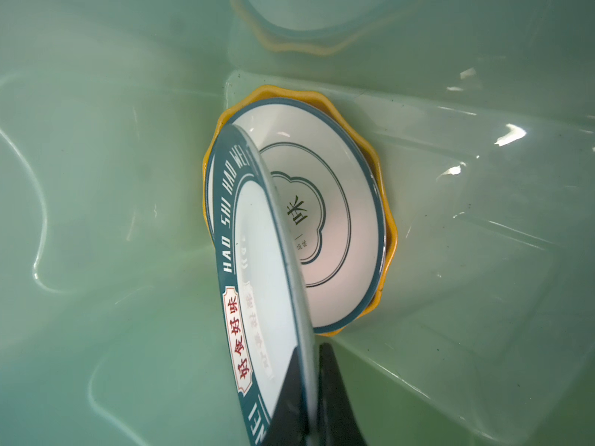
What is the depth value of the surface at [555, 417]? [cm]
Approximately 14.9 cm.
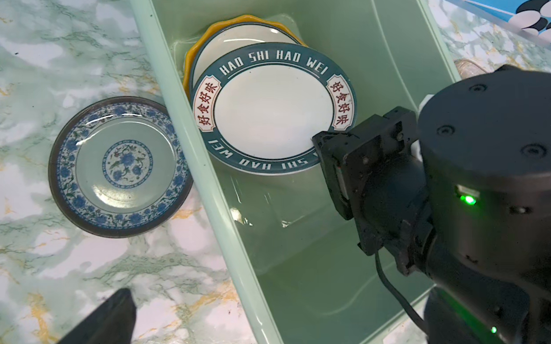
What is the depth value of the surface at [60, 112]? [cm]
Approximately 34.0 cm.
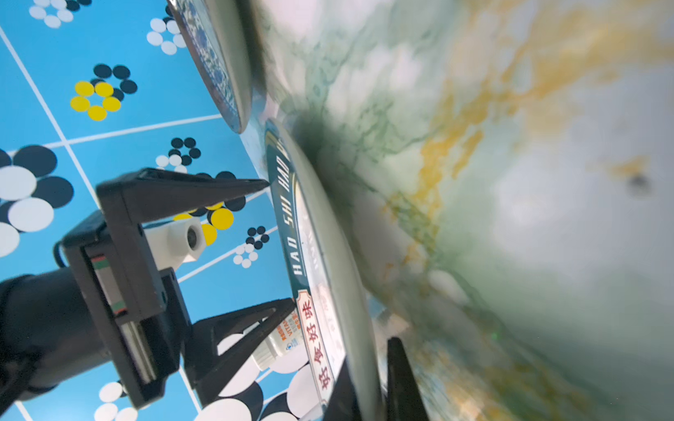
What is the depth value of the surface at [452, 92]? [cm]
Approximately 5.0 cm.
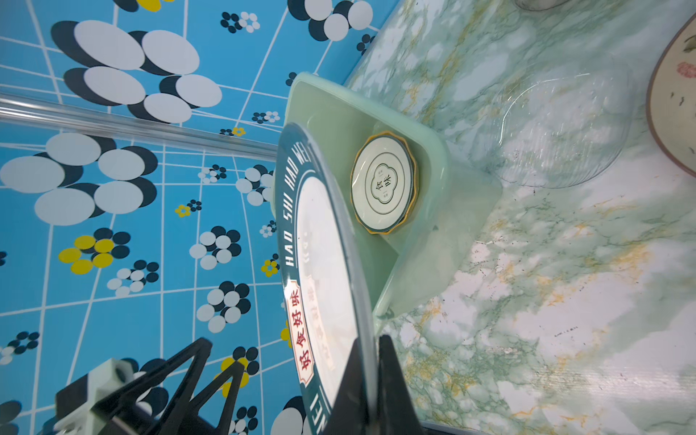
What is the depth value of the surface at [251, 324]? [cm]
Approximately 61.8 cm.
